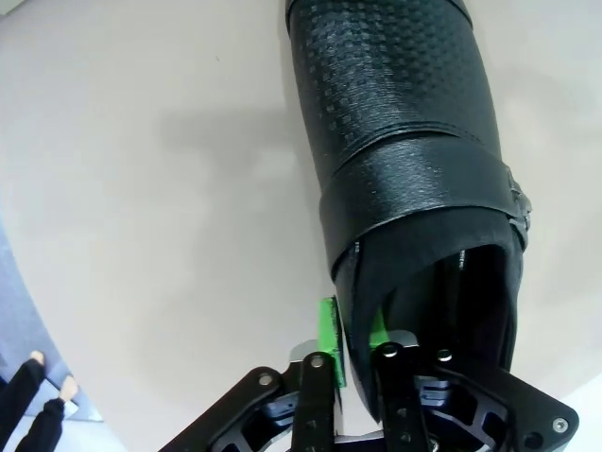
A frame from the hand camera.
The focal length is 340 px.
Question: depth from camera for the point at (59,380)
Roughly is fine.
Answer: 126 centimeters.

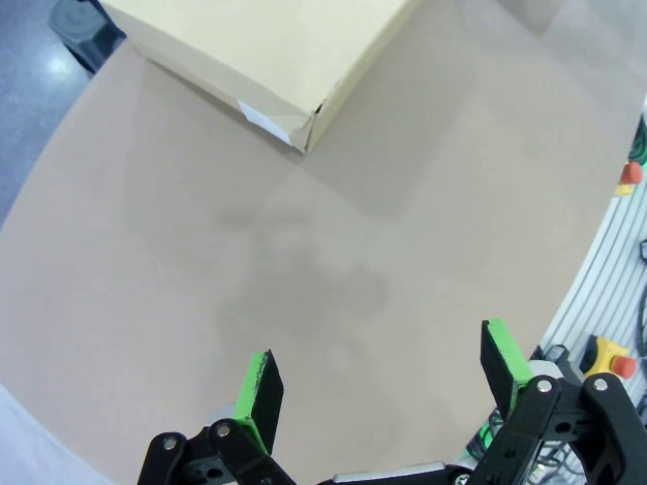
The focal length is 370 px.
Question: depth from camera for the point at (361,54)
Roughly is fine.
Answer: 24 centimeters.

